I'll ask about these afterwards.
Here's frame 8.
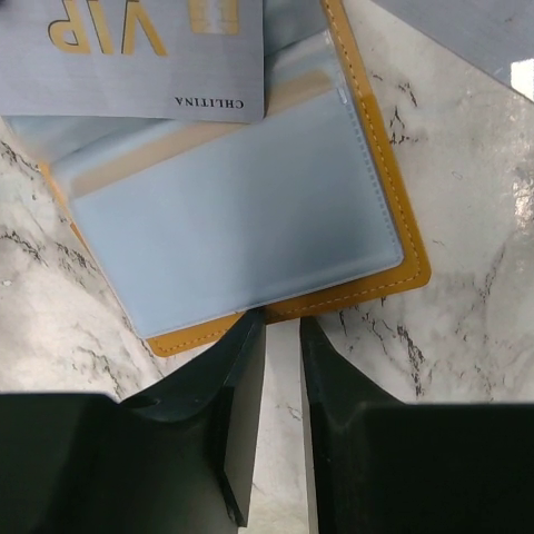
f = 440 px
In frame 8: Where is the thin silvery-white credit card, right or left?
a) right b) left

b

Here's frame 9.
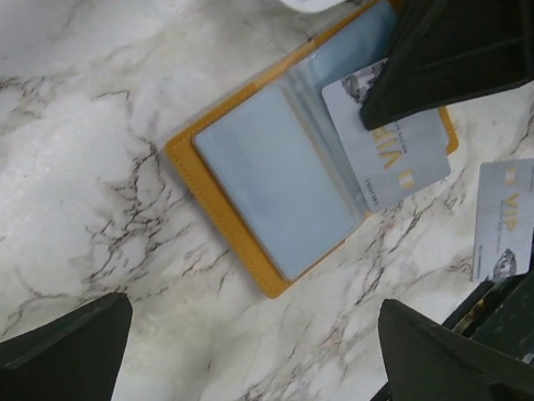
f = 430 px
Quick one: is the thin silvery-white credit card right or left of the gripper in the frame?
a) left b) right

b

